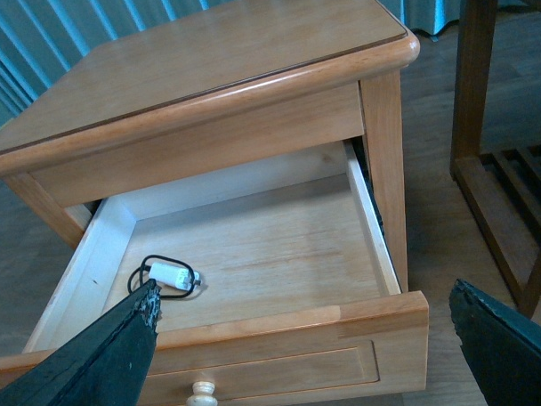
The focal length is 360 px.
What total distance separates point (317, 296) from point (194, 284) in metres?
0.14

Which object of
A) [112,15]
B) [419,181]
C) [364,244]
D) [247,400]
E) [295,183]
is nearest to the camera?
[247,400]

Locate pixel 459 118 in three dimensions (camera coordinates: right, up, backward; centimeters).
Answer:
(39.0, 17.4, -73.1)

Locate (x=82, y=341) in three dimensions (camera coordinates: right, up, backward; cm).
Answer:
(-3.9, -2.9, -7.2)

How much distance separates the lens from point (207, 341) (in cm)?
25.3

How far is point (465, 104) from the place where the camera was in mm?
707

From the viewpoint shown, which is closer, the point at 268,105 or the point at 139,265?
the point at 268,105

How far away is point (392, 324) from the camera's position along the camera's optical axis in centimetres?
23.6

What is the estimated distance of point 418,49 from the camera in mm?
308

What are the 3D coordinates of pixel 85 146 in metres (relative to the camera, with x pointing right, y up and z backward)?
(-0.190, 0.058, -0.362)

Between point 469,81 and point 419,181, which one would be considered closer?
point 469,81

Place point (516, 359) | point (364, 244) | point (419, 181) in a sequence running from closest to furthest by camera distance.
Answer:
point (516, 359)
point (364, 244)
point (419, 181)

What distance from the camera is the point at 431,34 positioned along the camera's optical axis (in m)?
1.41

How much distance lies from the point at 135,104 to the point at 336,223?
26.5cm

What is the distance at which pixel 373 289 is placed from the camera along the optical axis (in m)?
0.36

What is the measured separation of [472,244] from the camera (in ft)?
2.28

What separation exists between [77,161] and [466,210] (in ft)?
2.42

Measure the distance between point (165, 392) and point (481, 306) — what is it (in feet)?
0.99

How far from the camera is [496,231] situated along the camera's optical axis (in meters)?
0.64

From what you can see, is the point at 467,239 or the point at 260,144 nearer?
the point at 260,144

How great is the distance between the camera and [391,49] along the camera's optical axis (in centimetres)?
30.6

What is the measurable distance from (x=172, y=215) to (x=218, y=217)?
83 mm
